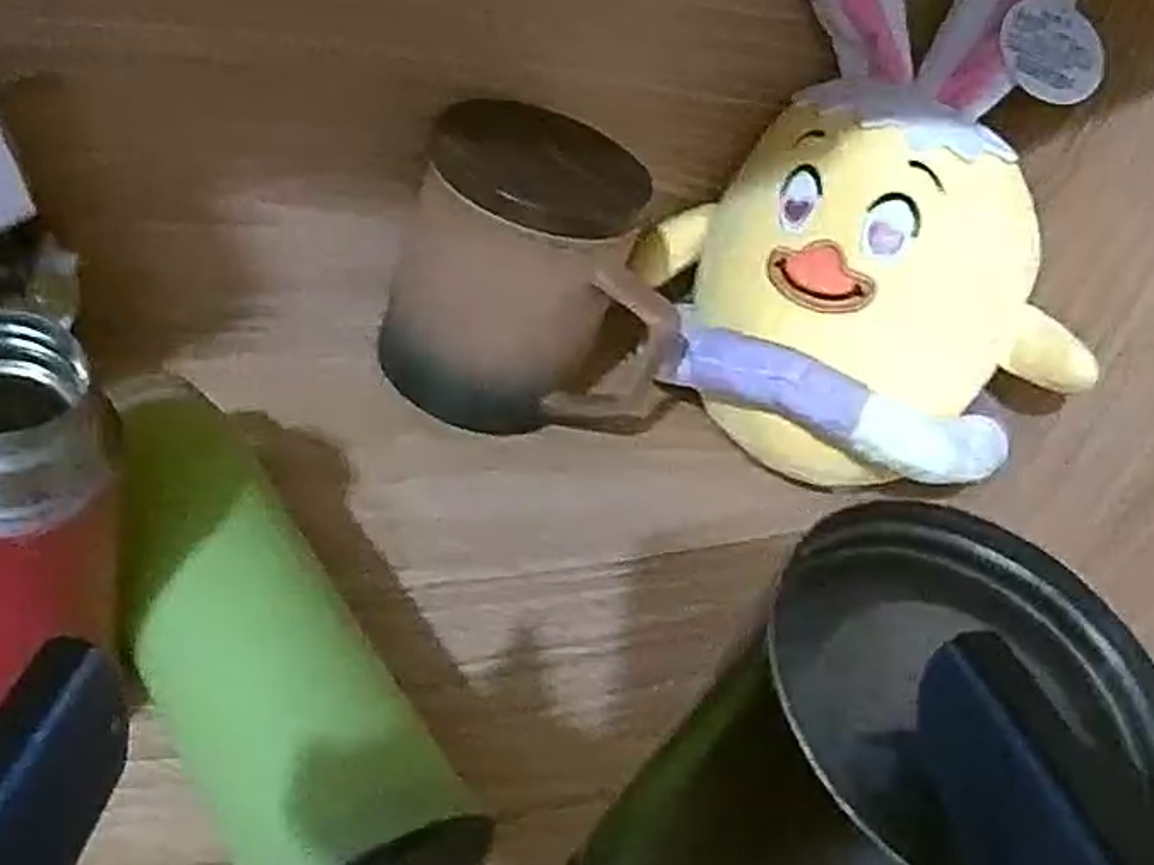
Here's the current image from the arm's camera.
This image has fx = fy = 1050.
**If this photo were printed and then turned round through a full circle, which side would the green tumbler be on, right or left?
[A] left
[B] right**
A

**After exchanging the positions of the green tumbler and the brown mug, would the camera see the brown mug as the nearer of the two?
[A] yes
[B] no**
A

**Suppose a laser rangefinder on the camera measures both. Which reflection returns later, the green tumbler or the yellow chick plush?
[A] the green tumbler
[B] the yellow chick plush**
B

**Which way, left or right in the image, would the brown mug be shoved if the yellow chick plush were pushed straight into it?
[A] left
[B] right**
A

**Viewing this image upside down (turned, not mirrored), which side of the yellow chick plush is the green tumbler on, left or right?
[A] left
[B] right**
B

